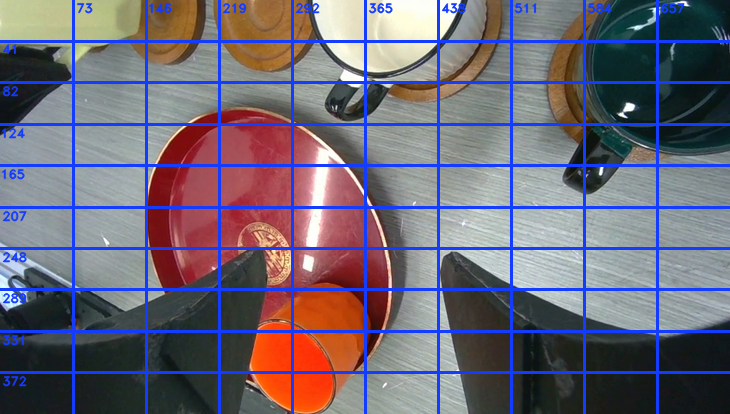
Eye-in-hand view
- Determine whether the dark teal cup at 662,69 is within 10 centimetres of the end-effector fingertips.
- no
